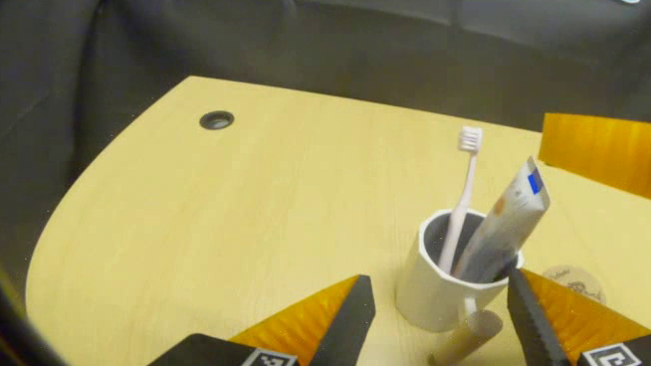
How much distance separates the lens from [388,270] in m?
0.307

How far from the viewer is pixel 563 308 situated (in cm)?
8.8

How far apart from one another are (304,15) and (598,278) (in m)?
0.700

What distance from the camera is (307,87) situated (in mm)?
642

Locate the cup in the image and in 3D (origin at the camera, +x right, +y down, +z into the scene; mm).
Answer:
(439, 276), at (72, 74, 197)

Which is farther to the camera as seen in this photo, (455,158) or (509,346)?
(455,158)

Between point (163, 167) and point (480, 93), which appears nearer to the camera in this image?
point (163, 167)

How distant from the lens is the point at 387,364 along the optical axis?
22.6cm

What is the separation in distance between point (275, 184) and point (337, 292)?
0.273 meters

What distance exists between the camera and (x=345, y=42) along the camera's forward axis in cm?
56.4

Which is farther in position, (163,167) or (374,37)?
(374,37)

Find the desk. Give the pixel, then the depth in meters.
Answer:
[242, 197], 0.372 meters

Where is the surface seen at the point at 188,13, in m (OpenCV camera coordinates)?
(-0.342, -0.390, 0.570)

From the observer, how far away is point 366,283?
0.496 ft

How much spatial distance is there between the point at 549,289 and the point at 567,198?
0.421 meters

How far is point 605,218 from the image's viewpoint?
14.40 inches

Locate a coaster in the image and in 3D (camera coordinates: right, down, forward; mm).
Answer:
[575,279], at (282, 147, 279)

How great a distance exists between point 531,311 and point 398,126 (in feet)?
1.585

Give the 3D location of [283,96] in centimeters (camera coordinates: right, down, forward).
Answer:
(-8.9, -18.2, 59.4)

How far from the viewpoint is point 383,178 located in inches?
16.62
